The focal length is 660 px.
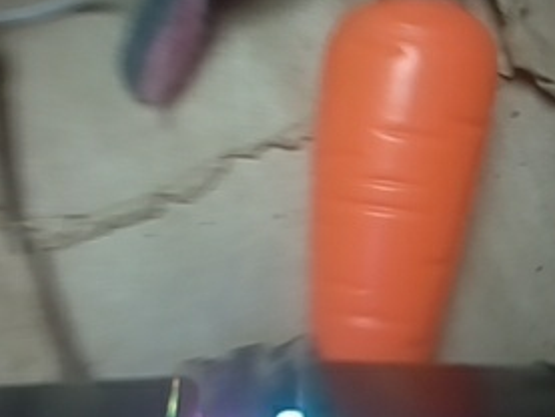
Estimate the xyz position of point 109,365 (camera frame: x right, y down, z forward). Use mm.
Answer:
(-31, 29, 120)

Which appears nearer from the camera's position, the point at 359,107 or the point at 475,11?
the point at 359,107

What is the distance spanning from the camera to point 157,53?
0.120m

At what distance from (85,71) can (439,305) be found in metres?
0.078

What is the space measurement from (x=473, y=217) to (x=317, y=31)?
0.150 feet

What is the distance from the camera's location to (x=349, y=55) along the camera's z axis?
0.101m

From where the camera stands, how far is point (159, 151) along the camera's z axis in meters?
0.125

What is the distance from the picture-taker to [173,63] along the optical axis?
4.79 inches

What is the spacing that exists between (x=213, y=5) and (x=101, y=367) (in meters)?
0.072

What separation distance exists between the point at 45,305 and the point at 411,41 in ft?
0.258

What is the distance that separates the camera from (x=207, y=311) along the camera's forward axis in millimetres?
122

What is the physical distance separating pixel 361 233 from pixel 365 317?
1.3 cm

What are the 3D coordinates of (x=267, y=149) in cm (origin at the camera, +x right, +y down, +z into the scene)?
(-0.2, -1.1, 12.6)

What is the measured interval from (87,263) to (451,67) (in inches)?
2.85

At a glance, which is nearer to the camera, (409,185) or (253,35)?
(409,185)

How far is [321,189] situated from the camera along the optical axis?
0.106 m

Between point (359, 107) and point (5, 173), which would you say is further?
point (5, 173)

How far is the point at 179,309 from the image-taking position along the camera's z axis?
12.2cm

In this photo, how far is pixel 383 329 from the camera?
0.105 meters

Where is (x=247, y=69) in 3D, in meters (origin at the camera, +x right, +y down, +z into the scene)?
(-0.006, -0.027, 0.127)

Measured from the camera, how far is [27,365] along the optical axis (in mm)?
118
